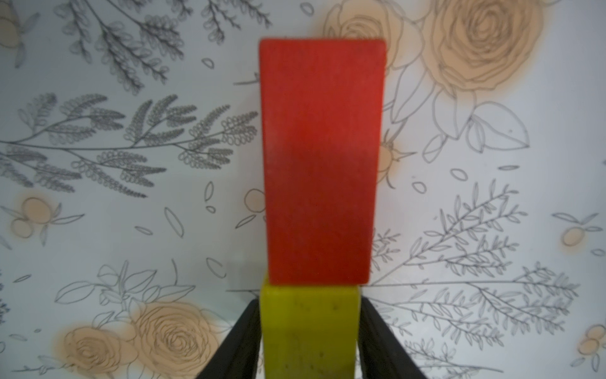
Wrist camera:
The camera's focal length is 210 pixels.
- Find the depth of the spot at pixel column 350, row 326. Tell me briefly.
- Roughly 2.6in.
- Give me the depth of the spot at pixel column 454, row 351. Tell me briefly.
- Maybe 4.0in.
- I'd like the distance from the camera to the spot at pixel column 327, row 356. Tell me briefly.
- 2.7in, roughly.
- Measured from the camera, is the spot at pixel column 258, row 191 farther than the spot at pixel column 338, row 288? (yes/no)
- yes
- Please report the distance between the lens and the spot at pixel column 97, row 35. Tell me briefly.
- Depth: 2.9in.
- The spot at pixel column 350, row 326 and the spot at pixel column 258, row 191: distance? Tell me briefly.
- Somewhere around 2.1in.
- How far does the camera sit from the spot at pixel column 551, row 41? Tell me briefly.
- Somewhere near 2.9in.
- What distance separates the spot at pixel column 327, row 356 from the spot at pixel column 338, row 288? Tell me briefly.
- Roughly 1.0in in a straight line.
